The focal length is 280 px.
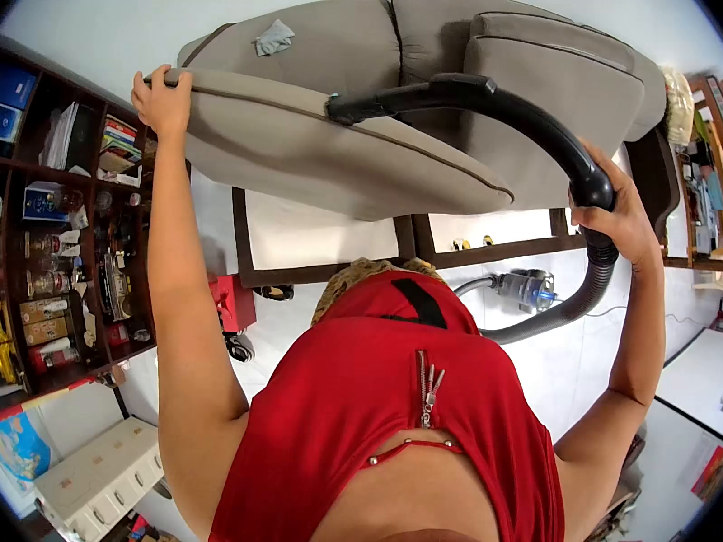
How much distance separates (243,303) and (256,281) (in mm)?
162

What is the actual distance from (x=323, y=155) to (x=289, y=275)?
33.29 inches

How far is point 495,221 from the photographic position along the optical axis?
3.883 feet

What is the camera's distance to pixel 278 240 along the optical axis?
3.839 feet

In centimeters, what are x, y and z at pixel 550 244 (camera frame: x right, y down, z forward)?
(92.9, -11.6, 113.4)

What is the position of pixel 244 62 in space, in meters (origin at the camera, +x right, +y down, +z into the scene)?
(-0.372, -0.661, 0.640)

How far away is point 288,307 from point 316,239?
1.604 ft

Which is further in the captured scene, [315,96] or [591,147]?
[315,96]

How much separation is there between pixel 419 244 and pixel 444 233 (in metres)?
0.132

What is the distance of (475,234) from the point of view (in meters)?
1.175

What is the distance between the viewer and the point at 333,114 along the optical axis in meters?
0.366

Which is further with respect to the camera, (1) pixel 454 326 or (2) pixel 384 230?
(2) pixel 384 230

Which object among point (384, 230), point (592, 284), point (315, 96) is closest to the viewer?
point (592, 284)

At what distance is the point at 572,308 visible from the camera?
0.355 metres

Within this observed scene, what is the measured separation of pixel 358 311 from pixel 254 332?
1.290 m

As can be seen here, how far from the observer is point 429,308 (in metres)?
0.375

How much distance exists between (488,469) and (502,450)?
26 millimetres

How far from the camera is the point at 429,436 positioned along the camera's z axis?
0.196m

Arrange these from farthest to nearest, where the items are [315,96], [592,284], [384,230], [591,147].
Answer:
[384,230]
[315,96]
[592,284]
[591,147]

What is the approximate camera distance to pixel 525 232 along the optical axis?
114.5cm

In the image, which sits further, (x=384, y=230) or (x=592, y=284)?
(x=384, y=230)

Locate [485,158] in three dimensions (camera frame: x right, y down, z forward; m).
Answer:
(0.360, -0.318, 0.695)

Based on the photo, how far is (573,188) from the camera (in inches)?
8.13
